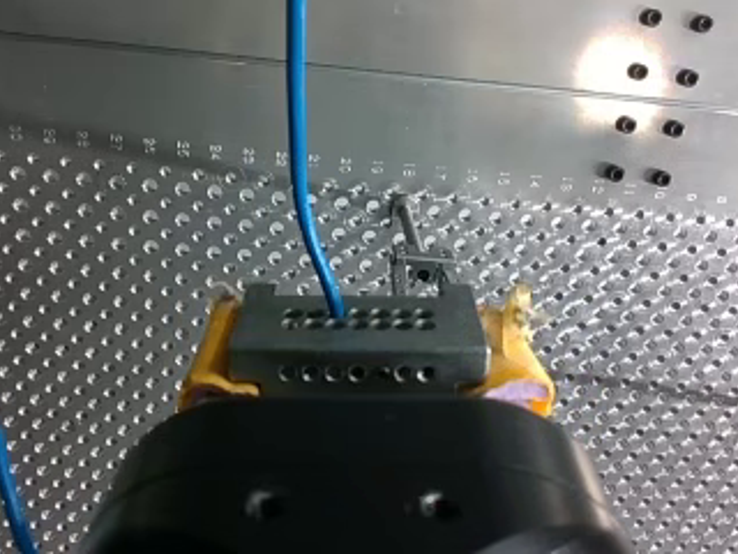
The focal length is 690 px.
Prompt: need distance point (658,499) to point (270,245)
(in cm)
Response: It comes to 35.1 centimetres.

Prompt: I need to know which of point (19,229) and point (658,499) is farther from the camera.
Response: Point (658,499) is further away.

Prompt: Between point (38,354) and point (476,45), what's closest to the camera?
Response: The nearer one is point (476,45).

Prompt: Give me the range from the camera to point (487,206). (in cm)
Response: Point (487,206) sits about 44.2 centimetres away.

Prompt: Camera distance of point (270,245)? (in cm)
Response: The camera is 44.7 centimetres from point (270,245).

